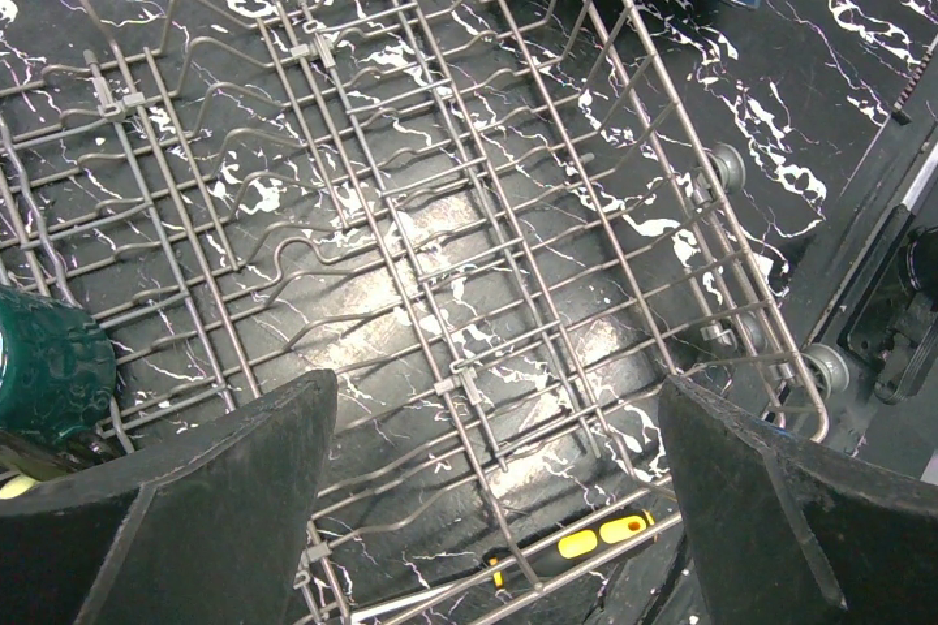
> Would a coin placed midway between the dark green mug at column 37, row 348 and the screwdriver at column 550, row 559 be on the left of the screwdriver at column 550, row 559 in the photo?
Yes
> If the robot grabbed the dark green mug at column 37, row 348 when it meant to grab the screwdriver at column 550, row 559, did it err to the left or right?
Left
